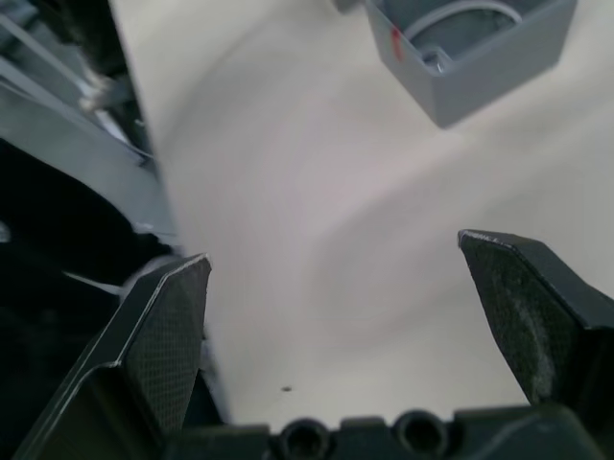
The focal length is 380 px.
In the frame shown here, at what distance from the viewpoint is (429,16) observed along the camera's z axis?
23.2 cm

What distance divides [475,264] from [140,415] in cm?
8.3

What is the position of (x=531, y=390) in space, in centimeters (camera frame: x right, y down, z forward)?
(4.4, 3.2, 7.2)

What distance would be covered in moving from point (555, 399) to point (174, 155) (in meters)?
0.278

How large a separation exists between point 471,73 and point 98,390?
203 millimetres

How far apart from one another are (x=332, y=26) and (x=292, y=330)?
23.0 centimetres

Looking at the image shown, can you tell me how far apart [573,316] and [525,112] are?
0.602ft

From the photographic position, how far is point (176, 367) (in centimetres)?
7.5

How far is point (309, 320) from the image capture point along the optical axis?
0.640ft

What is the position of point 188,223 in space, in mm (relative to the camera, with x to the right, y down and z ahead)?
(-80, -2, 253)

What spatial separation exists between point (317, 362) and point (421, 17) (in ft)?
0.709

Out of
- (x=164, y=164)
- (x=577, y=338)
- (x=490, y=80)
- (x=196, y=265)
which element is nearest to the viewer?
(x=577, y=338)

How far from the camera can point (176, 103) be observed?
31.2 centimetres

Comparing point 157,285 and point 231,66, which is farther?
point 231,66

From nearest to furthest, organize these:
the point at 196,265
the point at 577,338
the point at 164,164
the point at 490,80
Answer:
the point at 577,338
the point at 196,265
the point at 490,80
the point at 164,164

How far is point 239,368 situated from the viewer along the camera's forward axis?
198 mm

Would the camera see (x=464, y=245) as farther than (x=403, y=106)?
No

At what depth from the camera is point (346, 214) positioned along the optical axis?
0.212 metres

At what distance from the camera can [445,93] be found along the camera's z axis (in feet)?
0.633

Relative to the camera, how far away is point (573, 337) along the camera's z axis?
60 millimetres

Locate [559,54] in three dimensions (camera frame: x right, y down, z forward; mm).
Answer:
(140, -96, 202)

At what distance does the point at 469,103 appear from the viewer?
0.678 ft
